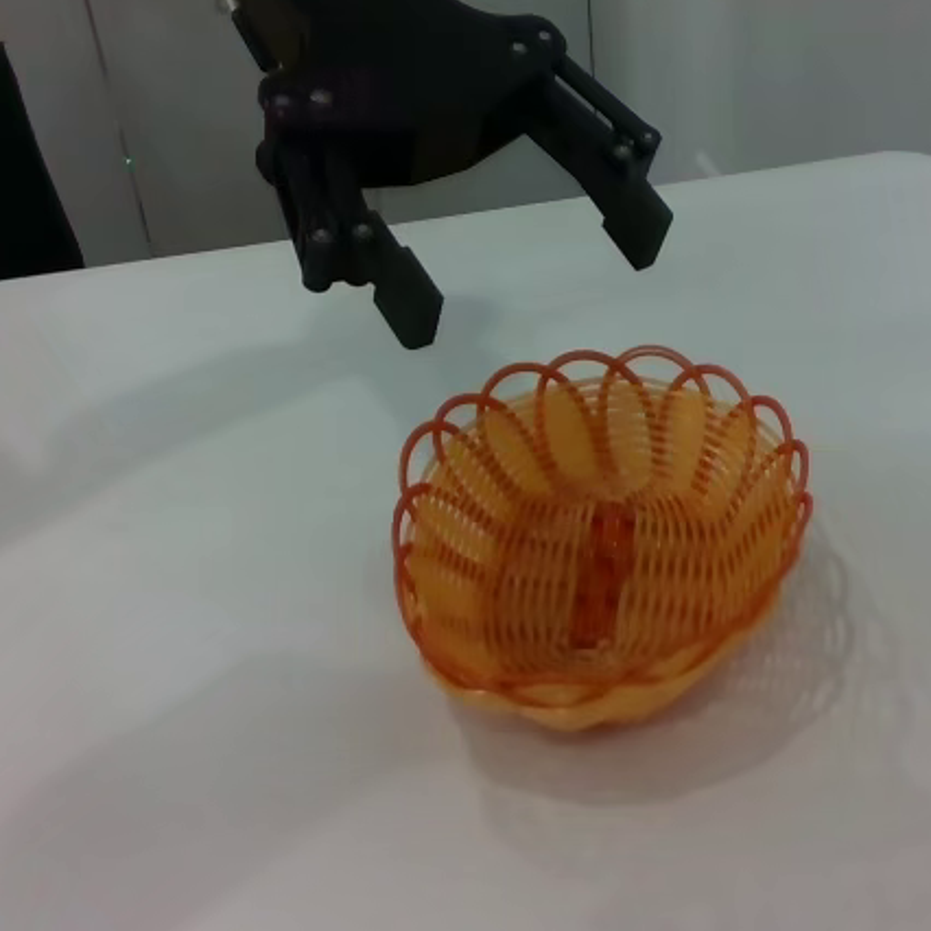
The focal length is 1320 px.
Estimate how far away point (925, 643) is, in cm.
45.7
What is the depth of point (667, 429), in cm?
52.7
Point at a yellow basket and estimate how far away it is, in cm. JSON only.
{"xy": [709, 613], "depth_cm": 45.1}
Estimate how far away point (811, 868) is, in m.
0.38
